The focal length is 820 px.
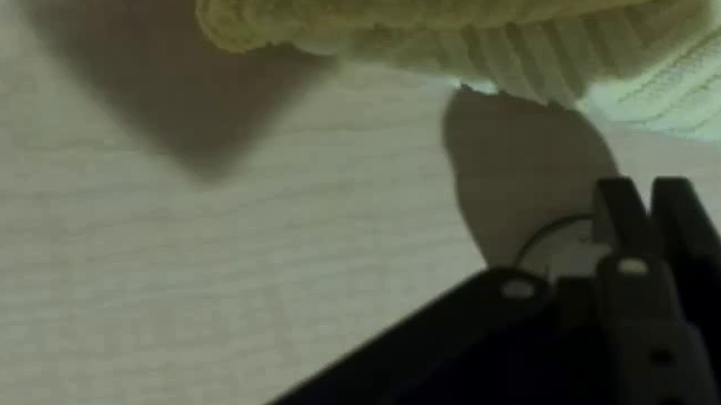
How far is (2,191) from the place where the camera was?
10.42 inches

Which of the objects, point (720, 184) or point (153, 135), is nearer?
point (720, 184)

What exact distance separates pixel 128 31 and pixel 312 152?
0.207ft

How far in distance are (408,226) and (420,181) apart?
14 mm

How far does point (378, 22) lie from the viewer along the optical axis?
201 mm

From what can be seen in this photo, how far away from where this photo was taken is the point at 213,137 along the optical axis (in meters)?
0.25

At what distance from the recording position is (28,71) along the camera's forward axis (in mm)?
258

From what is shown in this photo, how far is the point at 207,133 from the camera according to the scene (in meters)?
0.25

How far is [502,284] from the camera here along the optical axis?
0.12 metres

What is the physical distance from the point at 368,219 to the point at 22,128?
4.10 inches

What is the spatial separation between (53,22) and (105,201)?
54mm

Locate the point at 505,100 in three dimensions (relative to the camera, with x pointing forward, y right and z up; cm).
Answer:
(24.0, 4.3, 3.0)

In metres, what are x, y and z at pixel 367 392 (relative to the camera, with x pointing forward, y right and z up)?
(0.100, 0.001, -0.022)

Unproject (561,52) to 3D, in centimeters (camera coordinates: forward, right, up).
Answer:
(21.1, 5.3, 4.0)

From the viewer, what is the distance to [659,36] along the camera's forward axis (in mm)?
209

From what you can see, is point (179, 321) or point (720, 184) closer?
point (720, 184)

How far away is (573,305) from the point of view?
12.3 centimetres

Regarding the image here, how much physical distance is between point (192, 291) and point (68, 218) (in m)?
0.04

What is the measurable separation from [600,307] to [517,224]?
0.433ft

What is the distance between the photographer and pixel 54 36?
25.5 centimetres

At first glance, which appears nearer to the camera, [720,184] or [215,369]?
[720,184]
